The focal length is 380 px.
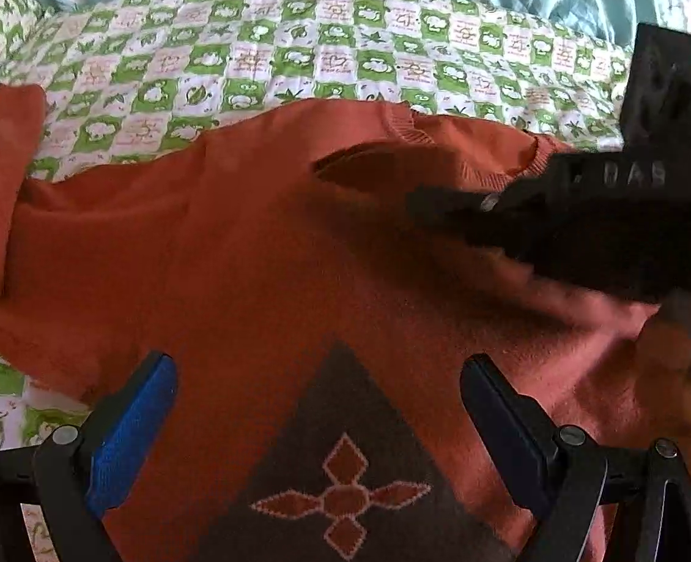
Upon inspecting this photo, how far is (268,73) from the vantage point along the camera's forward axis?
29.4 cm

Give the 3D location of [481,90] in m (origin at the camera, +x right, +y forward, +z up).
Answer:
(0.145, 0.340, 0.193)

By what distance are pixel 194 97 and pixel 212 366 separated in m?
0.239

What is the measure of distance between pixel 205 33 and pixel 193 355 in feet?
1.060

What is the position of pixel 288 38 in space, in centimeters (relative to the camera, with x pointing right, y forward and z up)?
(-5.2, 31.1, 23.6)

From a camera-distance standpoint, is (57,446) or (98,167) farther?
(98,167)

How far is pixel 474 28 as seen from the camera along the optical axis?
365mm

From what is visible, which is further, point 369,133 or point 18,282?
point 369,133

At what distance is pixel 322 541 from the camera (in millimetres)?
124

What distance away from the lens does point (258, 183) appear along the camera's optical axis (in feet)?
0.690

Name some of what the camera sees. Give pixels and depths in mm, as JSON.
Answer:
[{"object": "green-checked bed sheet", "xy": [216, 54], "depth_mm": 290}, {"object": "flower motif", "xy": [343, 500], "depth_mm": 133}, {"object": "orange knit sweater", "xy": [216, 256], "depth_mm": 180}]

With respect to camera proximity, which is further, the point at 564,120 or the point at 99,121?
the point at 564,120

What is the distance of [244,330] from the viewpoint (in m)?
0.158

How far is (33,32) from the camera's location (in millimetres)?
274

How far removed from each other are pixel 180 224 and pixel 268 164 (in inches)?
2.63

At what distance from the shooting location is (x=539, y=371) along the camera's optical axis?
0.174 metres

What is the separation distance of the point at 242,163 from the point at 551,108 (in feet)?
1.155

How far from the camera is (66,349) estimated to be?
0.133 m
